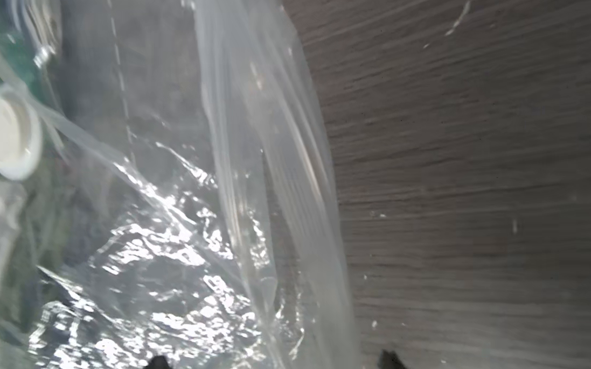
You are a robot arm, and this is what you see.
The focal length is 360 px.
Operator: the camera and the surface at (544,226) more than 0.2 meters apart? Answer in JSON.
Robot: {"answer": false}
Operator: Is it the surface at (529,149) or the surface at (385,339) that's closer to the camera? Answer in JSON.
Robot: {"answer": "surface at (529,149)"}
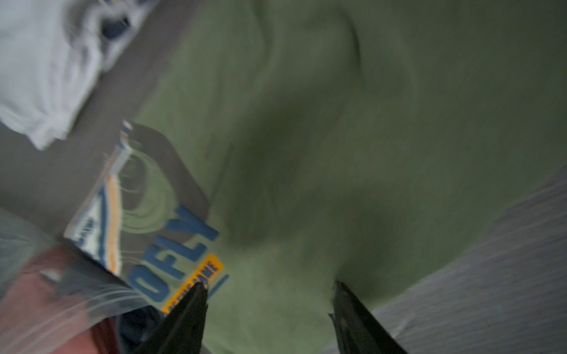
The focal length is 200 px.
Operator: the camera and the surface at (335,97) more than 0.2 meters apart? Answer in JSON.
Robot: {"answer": false}
